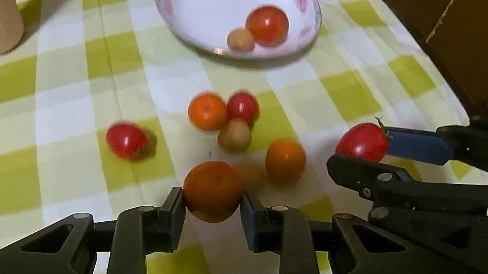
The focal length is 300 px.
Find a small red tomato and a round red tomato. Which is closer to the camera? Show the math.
Small red tomato: at (243, 106), depth ~ 24.0 cm
Round red tomato: at (127, 140), depth ~ 20.7 cm
Comparison: 20.7 < 24.0
Closer: round red tomato
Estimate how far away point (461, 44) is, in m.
0.53
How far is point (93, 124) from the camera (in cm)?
23.7
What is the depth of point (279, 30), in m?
0.27
